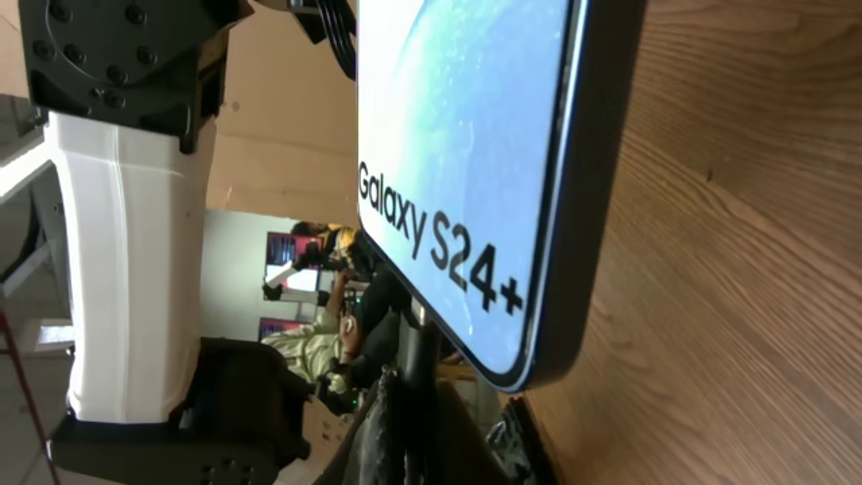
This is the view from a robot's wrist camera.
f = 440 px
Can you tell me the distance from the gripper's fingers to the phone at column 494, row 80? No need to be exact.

7 cm

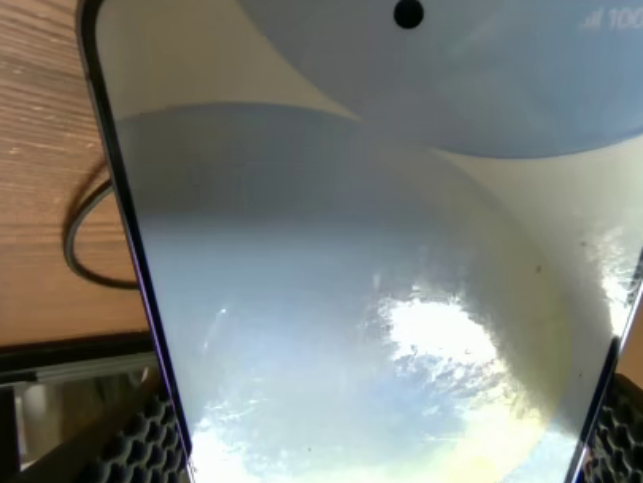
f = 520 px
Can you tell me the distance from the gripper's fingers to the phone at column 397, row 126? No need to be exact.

5 cm

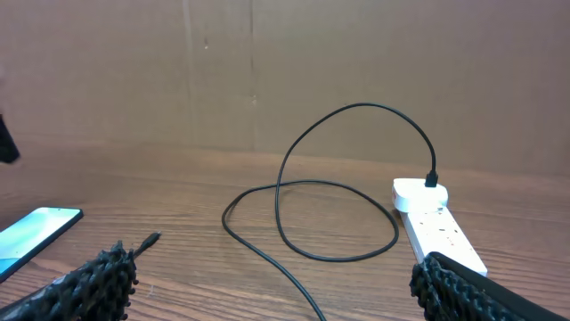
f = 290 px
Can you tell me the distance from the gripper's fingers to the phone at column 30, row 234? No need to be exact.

44 cm

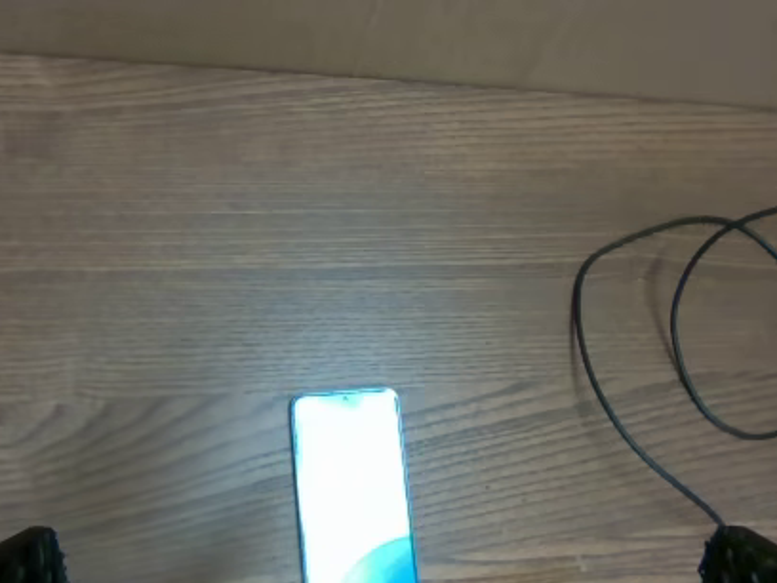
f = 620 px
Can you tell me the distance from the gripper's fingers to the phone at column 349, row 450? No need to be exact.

33 cm

